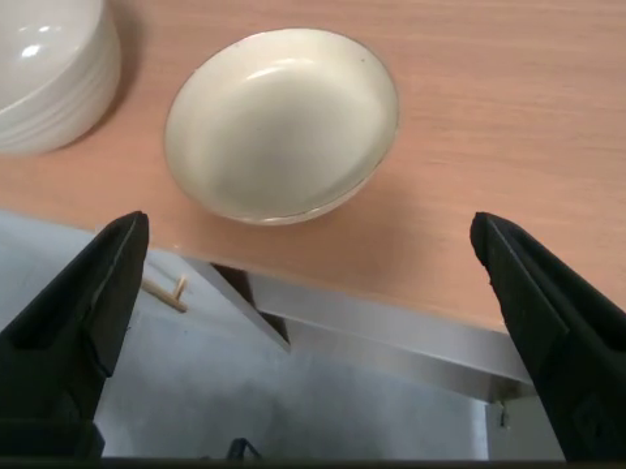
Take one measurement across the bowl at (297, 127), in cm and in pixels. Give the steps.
Physical size ≈ 16.4 cm
Edge pixels: (166, 127), (397, 127)
Size in the image = 397 − 166 = 231 px
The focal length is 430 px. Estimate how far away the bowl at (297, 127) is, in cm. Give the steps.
Distance = focal length × physical size ÷ size in the image = 430 × 16.4 ÷ 231 = 30.5 cm
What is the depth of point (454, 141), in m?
0.284
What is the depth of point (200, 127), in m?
0.326
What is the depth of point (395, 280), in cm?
24.7
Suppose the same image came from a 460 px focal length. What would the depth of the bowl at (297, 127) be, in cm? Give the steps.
Distance = focal length × physical size ÷ size in the image = 460 × 16.4 ÷ 231 = 32.7 cm
